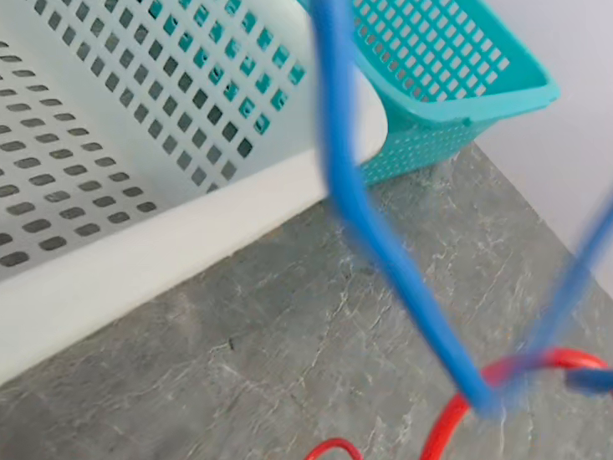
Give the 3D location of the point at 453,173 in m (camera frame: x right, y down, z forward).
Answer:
(0.131, -0.046, 0.481)

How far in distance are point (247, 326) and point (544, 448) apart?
0.636 ft

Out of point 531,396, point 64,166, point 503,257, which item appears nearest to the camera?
point 64,166

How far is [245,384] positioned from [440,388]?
0.118 metres

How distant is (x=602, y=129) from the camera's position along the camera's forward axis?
52.8 cm

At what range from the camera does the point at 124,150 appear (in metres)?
0.300

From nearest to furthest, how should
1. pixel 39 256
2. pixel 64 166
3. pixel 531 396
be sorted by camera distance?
pixel 39 256 < pixel 64 166 < pixel 531 396

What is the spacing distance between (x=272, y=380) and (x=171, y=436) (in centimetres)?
5.3

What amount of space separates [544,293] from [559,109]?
212 millimetres

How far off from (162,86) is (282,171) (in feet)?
0.430

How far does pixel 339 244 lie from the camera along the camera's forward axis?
34.5 cm

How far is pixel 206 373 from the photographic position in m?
0.250

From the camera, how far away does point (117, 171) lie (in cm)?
29.0

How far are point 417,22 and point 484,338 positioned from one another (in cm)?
27.2

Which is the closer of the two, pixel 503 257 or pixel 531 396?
pixel 531 396

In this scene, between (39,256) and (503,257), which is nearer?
(39,256)

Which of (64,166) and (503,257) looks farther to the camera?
(503,257)

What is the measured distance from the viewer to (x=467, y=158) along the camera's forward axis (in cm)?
51.5

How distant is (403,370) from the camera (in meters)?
0.305

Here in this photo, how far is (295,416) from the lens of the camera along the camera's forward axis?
0.837 feet

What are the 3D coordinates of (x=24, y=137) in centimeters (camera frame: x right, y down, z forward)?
(-12.0, -3.7, 27.6)

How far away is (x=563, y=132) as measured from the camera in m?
0.552

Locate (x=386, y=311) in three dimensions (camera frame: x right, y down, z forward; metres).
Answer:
(0.049, 0.045, 0.327)
